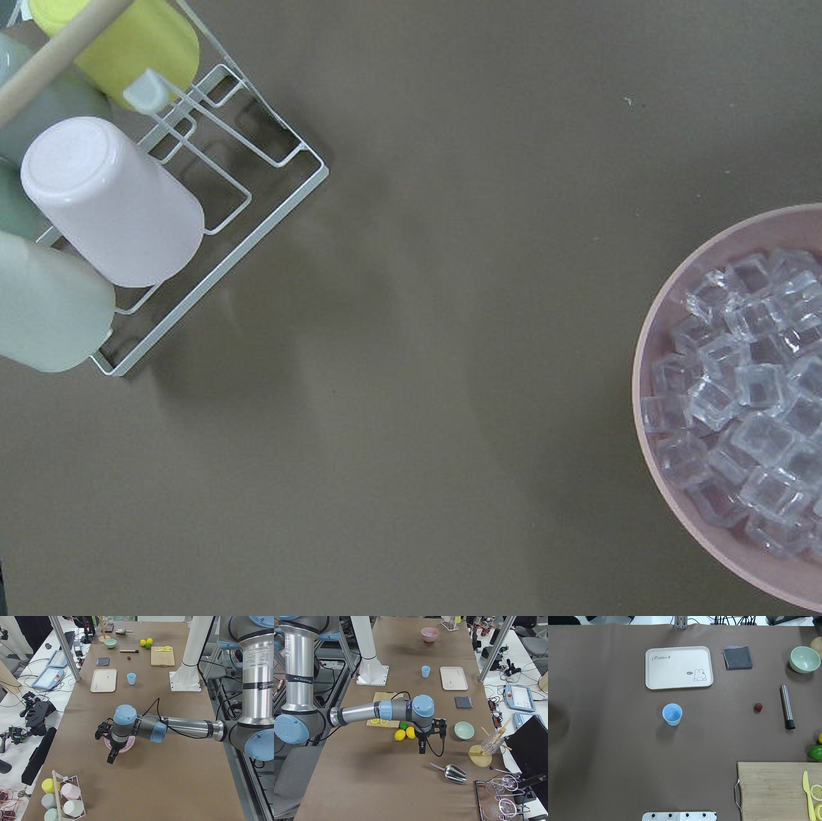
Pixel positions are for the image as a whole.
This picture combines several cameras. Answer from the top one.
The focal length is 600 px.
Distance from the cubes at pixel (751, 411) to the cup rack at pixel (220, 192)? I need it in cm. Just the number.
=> 39.6
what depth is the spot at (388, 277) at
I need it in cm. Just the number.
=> 43.6
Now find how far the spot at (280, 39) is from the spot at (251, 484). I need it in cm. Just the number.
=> 35.1
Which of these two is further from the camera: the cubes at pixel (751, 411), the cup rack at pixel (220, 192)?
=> cup rack
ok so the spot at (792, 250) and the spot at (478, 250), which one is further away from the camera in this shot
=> spot at (478, 250)
